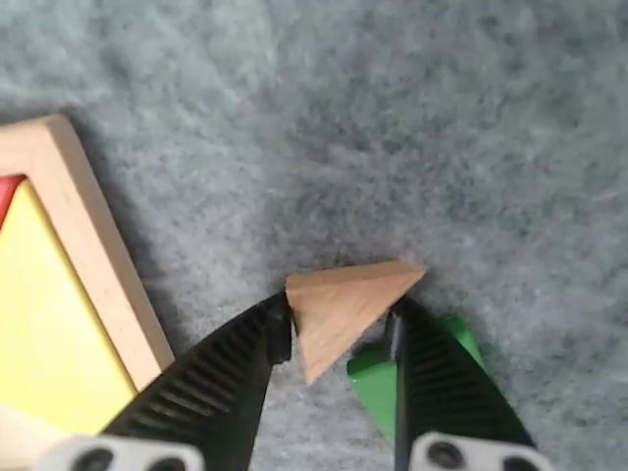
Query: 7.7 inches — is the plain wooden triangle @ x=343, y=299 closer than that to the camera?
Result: Yes.
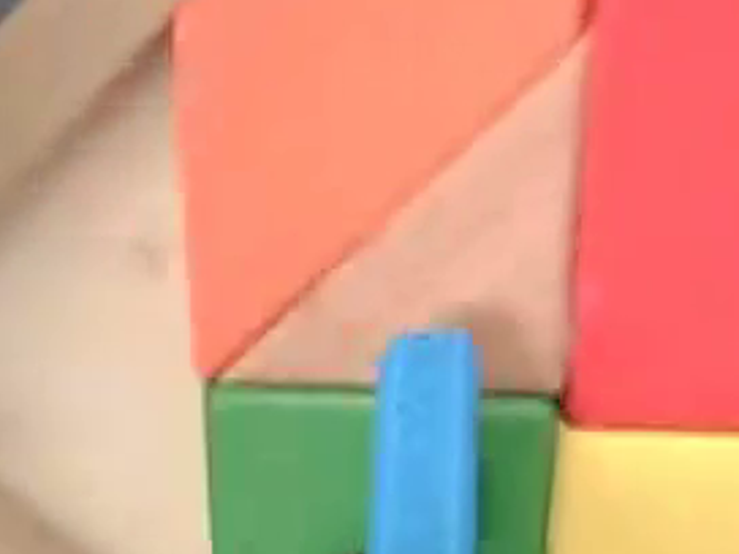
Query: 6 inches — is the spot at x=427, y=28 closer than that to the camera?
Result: Yes.
